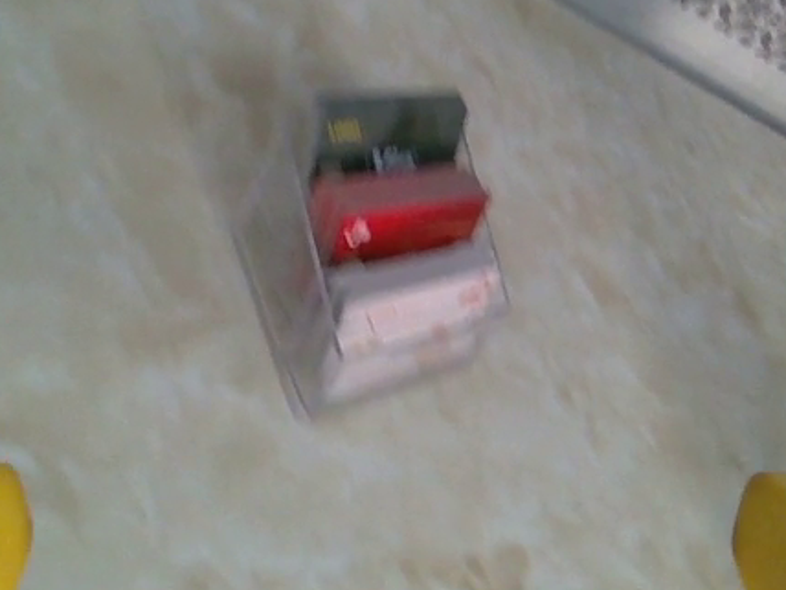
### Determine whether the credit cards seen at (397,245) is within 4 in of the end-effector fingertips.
no

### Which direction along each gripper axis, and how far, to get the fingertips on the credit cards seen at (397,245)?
right by 0.3 in, down by 2.7 in, forward by 8.4 in

